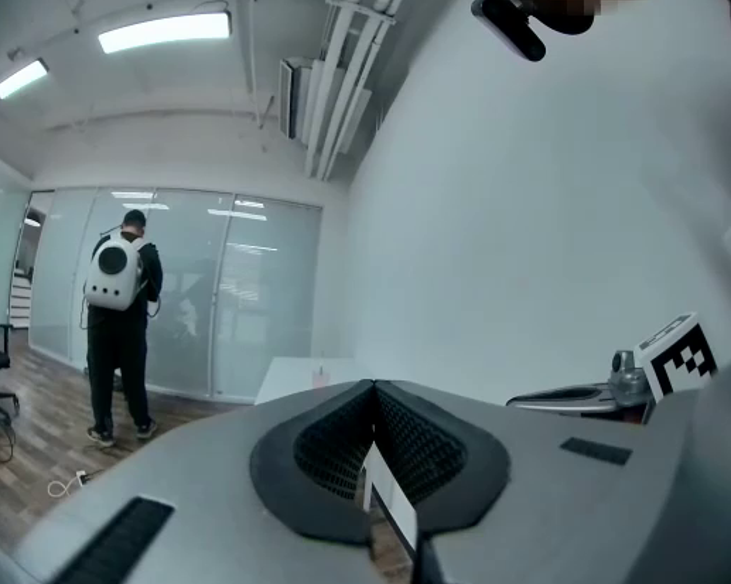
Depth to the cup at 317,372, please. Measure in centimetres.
I'd estimate 89.3 cm.
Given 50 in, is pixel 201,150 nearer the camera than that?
no
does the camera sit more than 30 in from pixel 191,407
yes
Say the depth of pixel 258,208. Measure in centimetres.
Close to 223.9 cm.
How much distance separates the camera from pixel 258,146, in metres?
About 2.237 m.
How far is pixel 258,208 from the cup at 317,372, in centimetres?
About 215.3 cm, straight-line.
